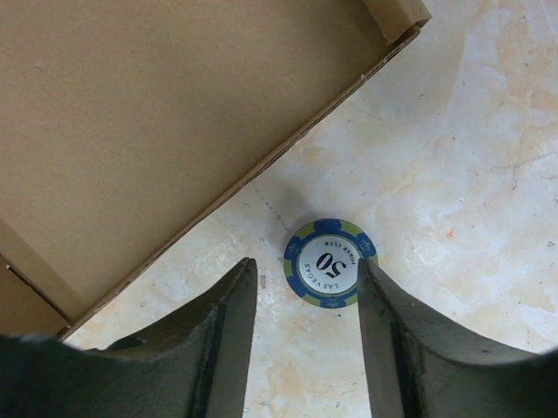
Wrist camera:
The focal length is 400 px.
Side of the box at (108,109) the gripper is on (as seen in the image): right
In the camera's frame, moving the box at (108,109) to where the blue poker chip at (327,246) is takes 8.8 cm to the right, 5.5 cm down and 0.7 cm forward.
